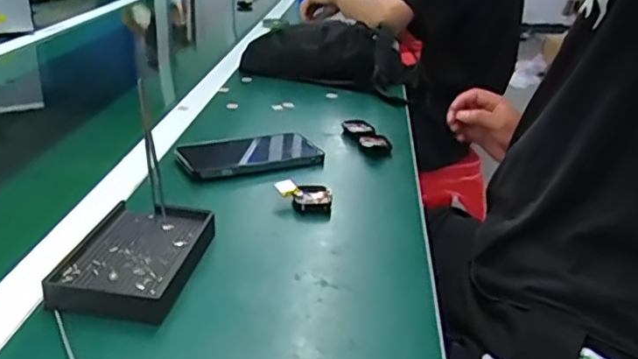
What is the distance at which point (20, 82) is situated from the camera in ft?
4.16

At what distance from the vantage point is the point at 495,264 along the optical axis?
716mm

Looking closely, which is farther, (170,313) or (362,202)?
(362,202)

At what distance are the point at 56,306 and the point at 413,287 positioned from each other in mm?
272

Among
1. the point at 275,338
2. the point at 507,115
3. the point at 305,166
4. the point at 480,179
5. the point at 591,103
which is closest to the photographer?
the point at 275,338

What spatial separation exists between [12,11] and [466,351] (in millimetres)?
1071

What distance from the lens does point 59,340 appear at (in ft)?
1.33

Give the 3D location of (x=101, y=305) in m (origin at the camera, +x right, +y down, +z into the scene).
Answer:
(-0.153, 0.089, 0.425)

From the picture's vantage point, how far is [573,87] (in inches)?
19.87

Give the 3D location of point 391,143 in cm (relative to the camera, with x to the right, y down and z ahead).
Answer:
(9.1, -4.6, 75.9)

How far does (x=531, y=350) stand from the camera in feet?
1.98

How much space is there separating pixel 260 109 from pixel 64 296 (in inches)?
19.56

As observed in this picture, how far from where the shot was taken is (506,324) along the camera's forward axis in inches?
25.35

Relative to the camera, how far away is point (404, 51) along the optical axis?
4.384ft

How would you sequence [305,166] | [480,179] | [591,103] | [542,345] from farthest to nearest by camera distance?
[480,179] → [305,166] → [542,345] → [591,103]

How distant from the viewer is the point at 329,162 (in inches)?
27.80

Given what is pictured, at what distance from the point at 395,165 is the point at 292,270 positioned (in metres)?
0.25

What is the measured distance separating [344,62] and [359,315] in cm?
59.8

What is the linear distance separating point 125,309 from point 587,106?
42.3cm

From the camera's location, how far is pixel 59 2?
5.779 ft

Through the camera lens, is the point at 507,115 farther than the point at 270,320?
Yes

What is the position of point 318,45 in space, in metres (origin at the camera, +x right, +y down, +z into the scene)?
(-0.001, -0.216, 0.978)

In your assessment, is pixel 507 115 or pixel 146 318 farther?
pixel 507 115
